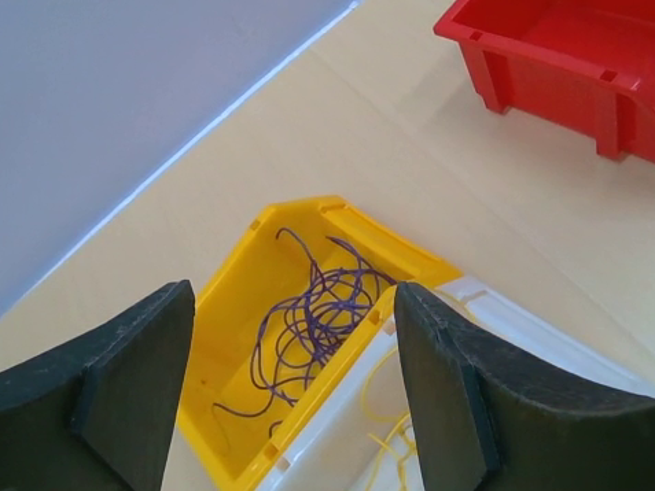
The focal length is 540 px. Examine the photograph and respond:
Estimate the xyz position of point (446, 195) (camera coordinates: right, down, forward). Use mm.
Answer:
(86, -36, 391)

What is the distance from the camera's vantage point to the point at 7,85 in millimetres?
435

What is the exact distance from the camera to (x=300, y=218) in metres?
0.368

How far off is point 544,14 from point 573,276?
21.4 centimetres

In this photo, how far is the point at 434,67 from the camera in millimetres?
449

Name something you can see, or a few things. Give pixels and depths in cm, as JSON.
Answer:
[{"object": "white bin", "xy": [530, 321], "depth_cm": 29.5}, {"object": "yellow bin", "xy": [231, 307], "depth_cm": 36.5}]

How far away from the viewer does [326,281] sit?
38.6cm

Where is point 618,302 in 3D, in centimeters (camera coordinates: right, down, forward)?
(16.7, 3.3, 31.2)

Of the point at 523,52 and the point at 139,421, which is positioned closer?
the point at 139,421

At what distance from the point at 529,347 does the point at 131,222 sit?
1.316 feet

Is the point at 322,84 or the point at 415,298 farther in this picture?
the point at 322,84

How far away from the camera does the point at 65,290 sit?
0.534 metres

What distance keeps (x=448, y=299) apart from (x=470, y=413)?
0.723ft

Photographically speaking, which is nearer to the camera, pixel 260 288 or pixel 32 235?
pixel 260 288

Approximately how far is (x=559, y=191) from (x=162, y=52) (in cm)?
35.7

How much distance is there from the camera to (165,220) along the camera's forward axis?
0.513 m

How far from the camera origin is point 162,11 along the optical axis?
0.457 m

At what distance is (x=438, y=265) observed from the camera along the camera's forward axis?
0.329 m
